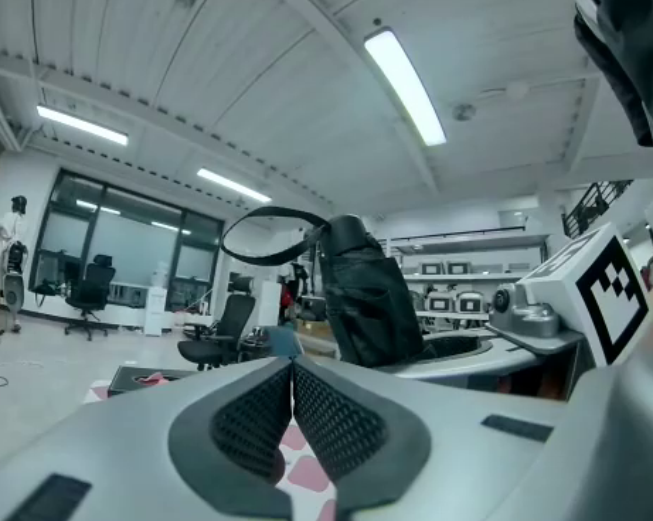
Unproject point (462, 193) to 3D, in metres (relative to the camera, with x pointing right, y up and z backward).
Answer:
(2.168, 1.025, -3.073)

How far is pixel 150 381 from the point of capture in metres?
0.312

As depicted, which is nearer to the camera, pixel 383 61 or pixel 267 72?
pixel 383 61

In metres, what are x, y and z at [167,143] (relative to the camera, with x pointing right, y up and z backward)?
(-2.263, 1.712, -2.326)

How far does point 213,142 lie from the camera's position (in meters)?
2.269

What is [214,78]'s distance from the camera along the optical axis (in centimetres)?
144.5

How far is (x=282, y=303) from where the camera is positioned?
5381 millimetres

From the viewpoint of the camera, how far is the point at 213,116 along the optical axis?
193.7 centimetres

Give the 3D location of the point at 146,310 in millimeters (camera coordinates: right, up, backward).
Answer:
(-3066, -926, -2885)

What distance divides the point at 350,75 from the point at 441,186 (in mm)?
2246

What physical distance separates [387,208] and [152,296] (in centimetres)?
452.0

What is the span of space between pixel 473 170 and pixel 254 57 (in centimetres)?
300.7

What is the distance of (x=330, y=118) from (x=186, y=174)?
9.404 ft

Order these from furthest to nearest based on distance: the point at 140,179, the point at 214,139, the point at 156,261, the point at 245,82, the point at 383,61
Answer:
the point at 156,261, the point at 140,179, the point at 214,139, the point at 245,82, the point at 383,61

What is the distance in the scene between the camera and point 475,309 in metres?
2.259

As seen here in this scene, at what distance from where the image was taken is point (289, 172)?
3.140m

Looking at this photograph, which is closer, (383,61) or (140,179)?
(383,61)

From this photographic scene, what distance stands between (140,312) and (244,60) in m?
4.117

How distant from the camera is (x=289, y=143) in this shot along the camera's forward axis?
2.470 m

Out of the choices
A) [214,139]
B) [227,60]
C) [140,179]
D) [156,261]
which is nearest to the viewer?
[227,60]

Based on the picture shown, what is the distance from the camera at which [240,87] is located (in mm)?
1592

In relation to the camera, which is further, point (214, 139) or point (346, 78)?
point (214, 139)

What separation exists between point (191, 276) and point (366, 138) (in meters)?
4.230
